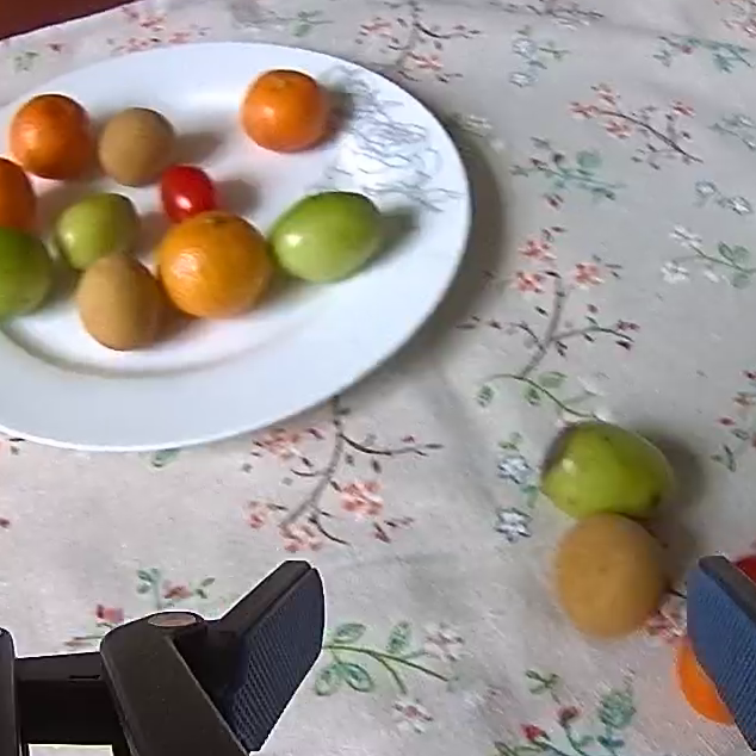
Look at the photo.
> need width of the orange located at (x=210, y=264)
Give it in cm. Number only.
3.4
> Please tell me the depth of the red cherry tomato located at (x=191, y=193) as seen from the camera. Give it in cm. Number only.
28.5
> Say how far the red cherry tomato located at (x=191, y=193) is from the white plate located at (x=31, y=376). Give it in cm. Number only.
8.4
